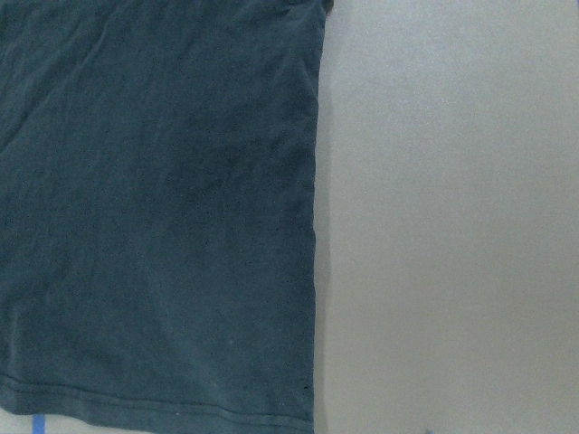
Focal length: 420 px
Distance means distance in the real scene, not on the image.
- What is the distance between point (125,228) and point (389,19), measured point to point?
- Somewhere around 24.1 cm.
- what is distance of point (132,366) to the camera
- Approximately 28.9 cm.
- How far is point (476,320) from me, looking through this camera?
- Estimated at 25.7 cm.
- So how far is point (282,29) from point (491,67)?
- It comes to 14.8 cm.
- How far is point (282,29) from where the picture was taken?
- About 30.8 cm from the camera.
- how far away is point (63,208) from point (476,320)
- About 29.9 cm.
